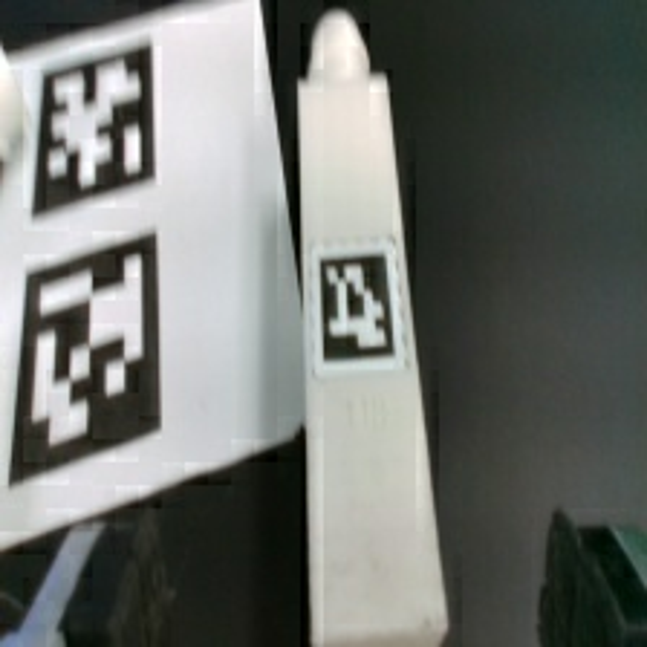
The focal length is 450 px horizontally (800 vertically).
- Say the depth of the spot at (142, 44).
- 205 millimeters.
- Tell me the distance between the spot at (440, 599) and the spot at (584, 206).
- 119 millimeters.
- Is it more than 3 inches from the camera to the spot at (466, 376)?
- Yes.
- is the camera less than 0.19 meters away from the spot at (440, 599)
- Yes.
